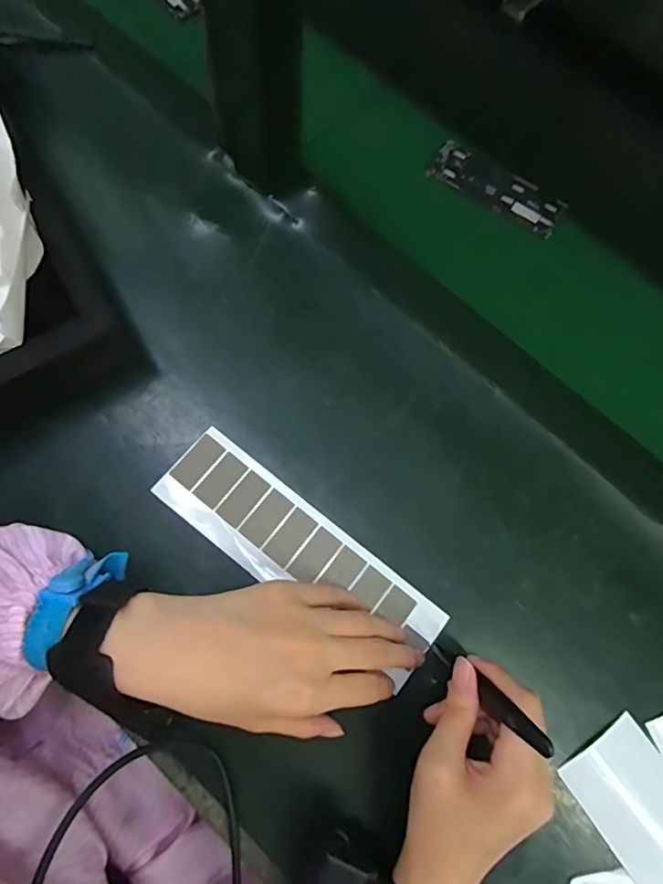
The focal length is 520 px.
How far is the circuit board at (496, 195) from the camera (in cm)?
45.8
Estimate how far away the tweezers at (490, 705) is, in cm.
29.8
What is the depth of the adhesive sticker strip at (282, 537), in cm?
36.2
